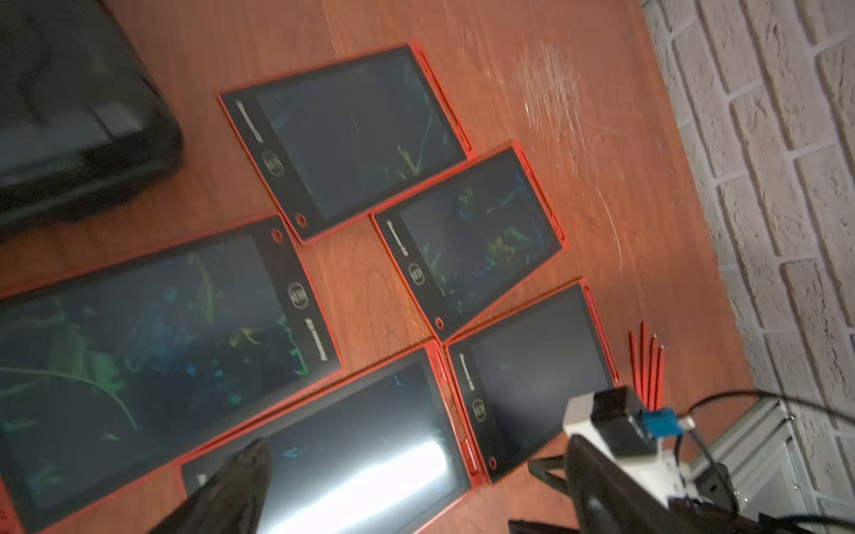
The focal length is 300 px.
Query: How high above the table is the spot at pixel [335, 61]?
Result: Measured up from the table, the spot at pixel [335, 61] is at 0.0 centimetres.
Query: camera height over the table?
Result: The camera is 28.3 centimetres above the table.
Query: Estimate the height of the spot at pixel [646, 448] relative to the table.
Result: Measured up from the table, the spot at pixel [646, 448] is at 13.8 centimetres.
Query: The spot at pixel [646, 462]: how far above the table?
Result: Relative to the table, the height of the spot at pixel [646, 462] is 13.5 centimetres.
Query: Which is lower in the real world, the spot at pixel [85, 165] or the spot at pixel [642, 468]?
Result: The one that's lower is the spot at pixel [85, 165].
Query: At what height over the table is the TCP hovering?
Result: The fingertips are 18.9 centimetres off the table.
